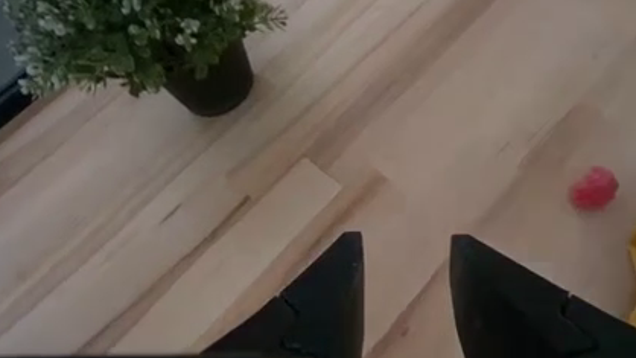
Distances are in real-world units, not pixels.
The spot at pixel 400,282 lies at a distance from the spot at pixel 146,244 of about 19.4 centimeters.
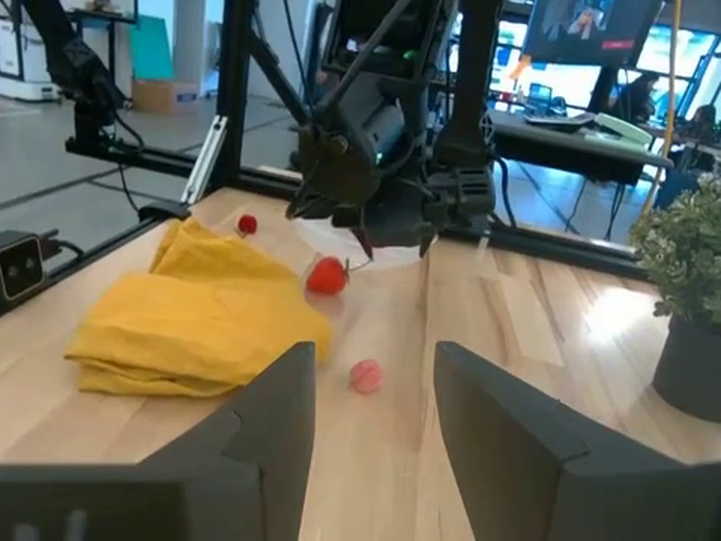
The spot at pixel 533,489 lies at a distance from the spot at pixel 181,166 of about 81.0 centimeters.
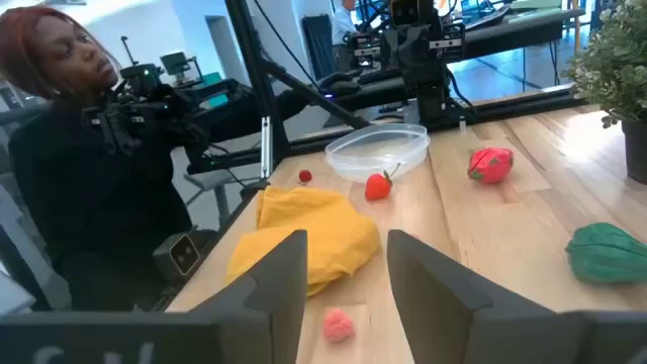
The spot at pixel 186,252 lies at a distance from the spot at pixel 379,205 of about 27.9 centimeters.
